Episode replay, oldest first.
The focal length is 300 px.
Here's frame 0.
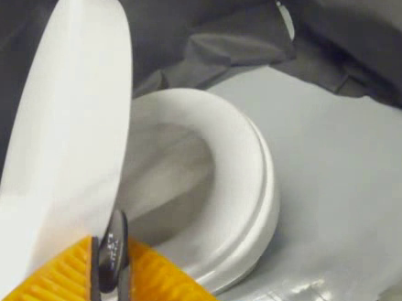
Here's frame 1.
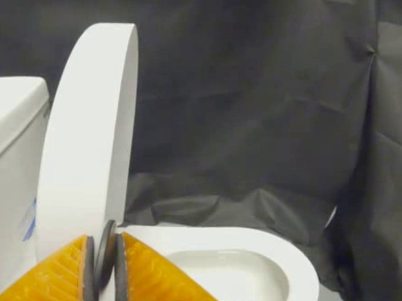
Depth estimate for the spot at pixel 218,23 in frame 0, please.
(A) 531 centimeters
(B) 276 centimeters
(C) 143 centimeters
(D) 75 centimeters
D

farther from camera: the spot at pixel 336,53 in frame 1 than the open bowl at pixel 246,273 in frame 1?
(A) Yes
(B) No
A

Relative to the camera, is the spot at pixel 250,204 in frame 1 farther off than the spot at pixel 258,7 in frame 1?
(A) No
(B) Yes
B

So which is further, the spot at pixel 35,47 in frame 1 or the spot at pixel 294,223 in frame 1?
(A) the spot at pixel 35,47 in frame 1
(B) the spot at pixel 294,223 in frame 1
B

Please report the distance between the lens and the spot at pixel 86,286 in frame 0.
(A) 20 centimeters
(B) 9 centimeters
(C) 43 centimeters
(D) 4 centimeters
B

